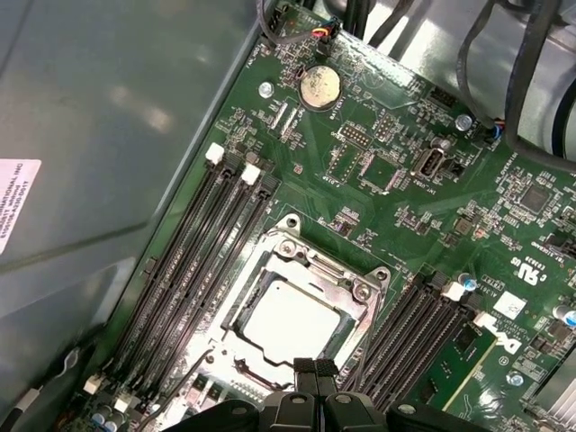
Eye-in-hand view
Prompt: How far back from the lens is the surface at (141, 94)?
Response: 4.7 inches

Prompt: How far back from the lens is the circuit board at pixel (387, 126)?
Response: 7.1 inches

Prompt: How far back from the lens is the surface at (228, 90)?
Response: 7.2 inches

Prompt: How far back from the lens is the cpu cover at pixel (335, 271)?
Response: 7.4 inches

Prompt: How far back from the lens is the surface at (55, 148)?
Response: 3.7 inches

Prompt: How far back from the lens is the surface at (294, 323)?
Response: 7.5 inches

